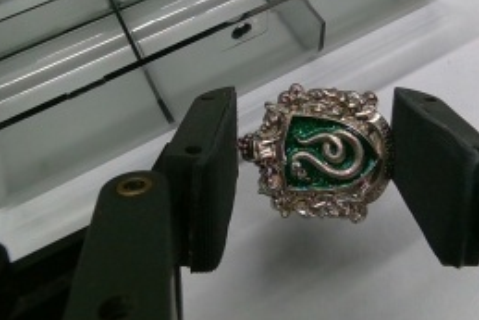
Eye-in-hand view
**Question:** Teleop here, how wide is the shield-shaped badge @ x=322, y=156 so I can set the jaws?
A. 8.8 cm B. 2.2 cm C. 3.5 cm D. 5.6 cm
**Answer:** C

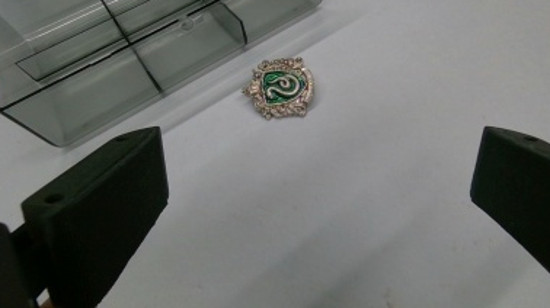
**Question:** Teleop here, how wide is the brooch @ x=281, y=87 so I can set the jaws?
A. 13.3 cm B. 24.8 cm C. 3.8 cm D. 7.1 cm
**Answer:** C

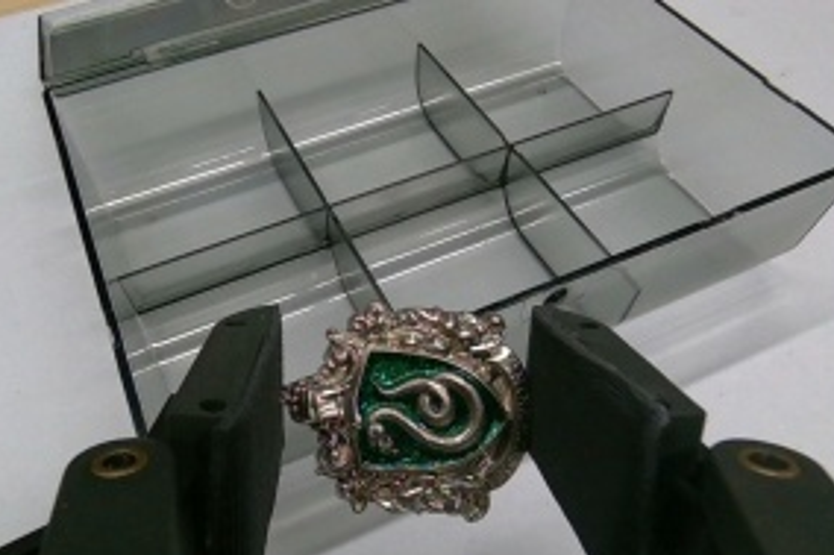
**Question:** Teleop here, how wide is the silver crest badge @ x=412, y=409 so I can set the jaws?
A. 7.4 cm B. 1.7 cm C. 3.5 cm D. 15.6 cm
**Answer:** C

